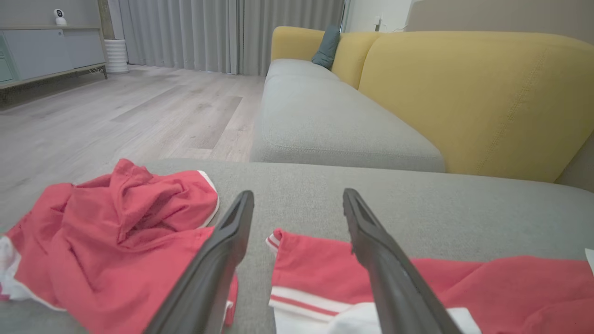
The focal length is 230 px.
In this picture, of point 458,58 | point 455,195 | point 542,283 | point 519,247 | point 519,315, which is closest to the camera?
point 519,315

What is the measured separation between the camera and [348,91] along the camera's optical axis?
120.2 centimetres

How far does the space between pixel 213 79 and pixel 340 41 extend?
1.718 meters

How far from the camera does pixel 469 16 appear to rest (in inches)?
39.83

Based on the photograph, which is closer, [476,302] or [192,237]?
[476,302]

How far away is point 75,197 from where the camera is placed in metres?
0.201

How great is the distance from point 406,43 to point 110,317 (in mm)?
1296

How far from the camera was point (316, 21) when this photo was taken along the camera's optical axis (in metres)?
3.193

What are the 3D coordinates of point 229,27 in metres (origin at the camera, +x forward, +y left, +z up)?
(3.117, 0.951, 2.094)

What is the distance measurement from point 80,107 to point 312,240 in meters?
2.167

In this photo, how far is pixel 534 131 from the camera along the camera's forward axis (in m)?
0.541

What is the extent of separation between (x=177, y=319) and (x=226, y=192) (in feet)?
0.933

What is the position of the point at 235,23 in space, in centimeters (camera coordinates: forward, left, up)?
(307.5, 85.5, 212.4)

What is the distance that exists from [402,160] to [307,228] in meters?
0.465

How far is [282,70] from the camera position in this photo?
1642mm

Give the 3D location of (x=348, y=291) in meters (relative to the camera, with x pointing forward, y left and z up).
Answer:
(0.190, -0.043, -0.097)

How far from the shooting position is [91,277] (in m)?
0.184

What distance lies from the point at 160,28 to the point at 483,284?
4.153 meters

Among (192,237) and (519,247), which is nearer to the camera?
(192,237)

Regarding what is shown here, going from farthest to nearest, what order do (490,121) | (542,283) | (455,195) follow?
1. (490,121)
2. (455,195)
3. (542,283)

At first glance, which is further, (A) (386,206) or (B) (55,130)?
(B) (55,130)

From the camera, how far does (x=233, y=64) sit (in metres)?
3.344

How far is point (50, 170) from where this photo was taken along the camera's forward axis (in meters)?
0.915
